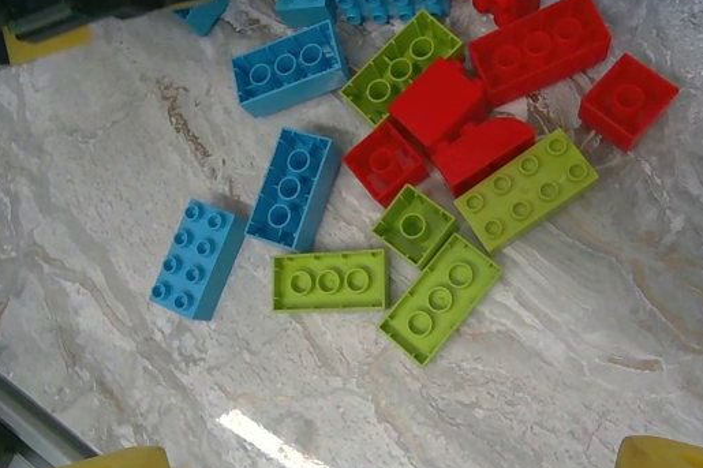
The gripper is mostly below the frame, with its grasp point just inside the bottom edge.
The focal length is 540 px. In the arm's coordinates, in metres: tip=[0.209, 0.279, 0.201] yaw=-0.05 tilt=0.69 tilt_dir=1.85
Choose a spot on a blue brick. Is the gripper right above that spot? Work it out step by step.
Blue brick: at (210, 234)
Spot straight below the gripper: (486, 407)
Offset right in the image ≈ -0.146 m
Offset up in the image ≈ 0.097 m
Image right, in the arm's axes = (cos(yaw), sin(yaw)) = (cos(-0.05), sin(-0.05)) = (0.999, -0.050)
Image up, in the arm's axes = (-sin(yaw), cos(yaw)) = (0.050, 0.999)
Move = offset right × image right + offset up × image up = -0.146 × (0.999, -0.050) + 0.097 × (0.050, 0.999) = (-0.141, 0.104) m
New position = tip + move = (0.209, 0.279) + (-0.141, 0.104) = (0.068, 0.383) m
Length of the move = √((-0.141)² + 0.104²) = 0.175 m
Lined up (within 0.02 m)? 0.175 ≥ 0.02, so no
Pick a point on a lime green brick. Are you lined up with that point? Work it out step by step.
Lime green brick: at (426, 40)
Spot straight below the gripper: (486, 407)
Offset right in the image ≈ -0.018 m
Offset up in the image ≈ 0.191 m
Image right, in the arm's axes = (cos(yaw), sin(yaw)) = (cos(-0.05), sin(-0.05)) = (0.999, -0.050)
Image up, in the arm's axes = (-sin(yaw), cos(yaw)) = (0.050, 0.999)
Move = offset right × image right + offset up × image up = -0.018 × (0.999, -0.050) + 0.191 × (0.050, 0.999) = (-0.008, 0.192) m
New position = tip + move = (0.209, 0.279) + (-0.008, 0.192) = (0.201, 0.471) m
Length of the move = √((-0.008)² + 0.192²) = 0.192 m
Lined up (within 0.02 m)? 0.192 ≥ 0.02, so no
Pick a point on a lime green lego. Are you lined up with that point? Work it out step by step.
Lime green lego: at (459, 274)
Spot straight below the gripper: (486, 407)
Offset right in the image ≈ -0.009 m
Offset up in the image ≈ 0.067 m
Image right, in the arm's axes = (cos(yaw), sin(yaw)) = (cos(-0.05), sin(-0.05)) = (0.999, -0.050)
Image up, in the arm's axes = (-sin(yaw), cos(yaw)) = (0.050, 0.999)
Move = offset right × image right + offset up × image up = -0.009 × (0.999, -0.050) + 0.067 × (0.050, 0.999) = (-0.006, 0.067) m
New position = tip + move = (0.209, 0.279) + (-0.006, 0.067) = (0.203, 0.346) m
Length of the move = √((-0.006)² + 0.067²) = 0.067 m
Lined up (within 0.02 m)? 0.067 ≥ 0.02, so no
